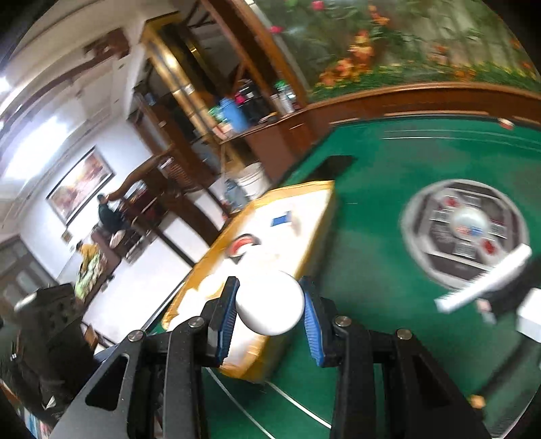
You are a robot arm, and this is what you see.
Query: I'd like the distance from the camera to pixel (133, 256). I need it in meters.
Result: 3.29 m.
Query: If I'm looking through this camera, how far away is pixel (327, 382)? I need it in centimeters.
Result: 15 cm.
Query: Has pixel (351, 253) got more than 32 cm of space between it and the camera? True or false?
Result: False.
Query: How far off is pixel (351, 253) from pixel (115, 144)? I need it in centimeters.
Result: 540 cm.
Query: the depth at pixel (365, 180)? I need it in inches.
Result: 13 in.
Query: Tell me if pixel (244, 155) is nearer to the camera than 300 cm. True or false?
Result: True.
